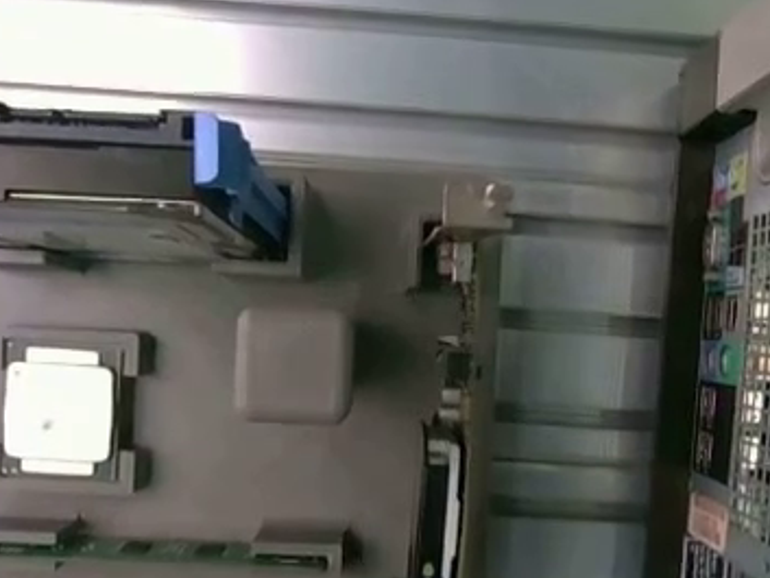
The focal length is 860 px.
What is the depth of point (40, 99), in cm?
35.5
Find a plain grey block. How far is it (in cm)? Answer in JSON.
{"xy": [293, 352], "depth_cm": 21.4}
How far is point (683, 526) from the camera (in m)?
0.349
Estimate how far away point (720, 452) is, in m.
0.321
